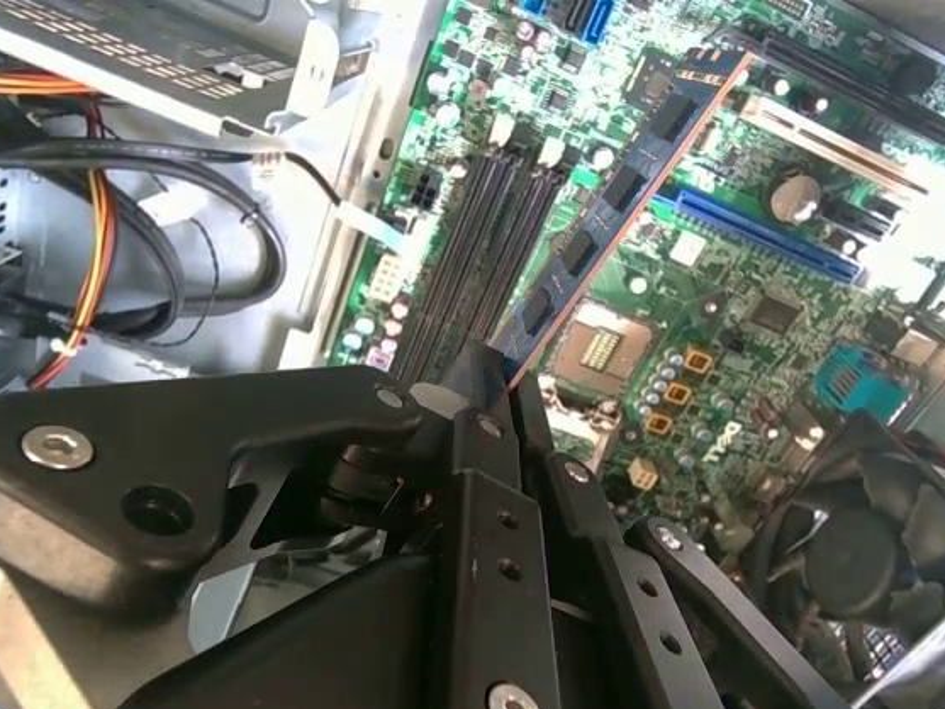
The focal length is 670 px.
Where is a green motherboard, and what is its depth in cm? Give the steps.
Location: (777, 263)
Edge pixels: (407, 126), (898, 329)
Size in the image = √((898 - 407)² + (329 - 126)²) = 531 px
Real size ≈ 23.2 cm
Depth = focal length × real size / size in the image = 670 × 23.2 / 531 = 29.3 cm
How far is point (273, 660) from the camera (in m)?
0.064
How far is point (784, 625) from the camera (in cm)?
27.8
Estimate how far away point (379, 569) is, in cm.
8.3
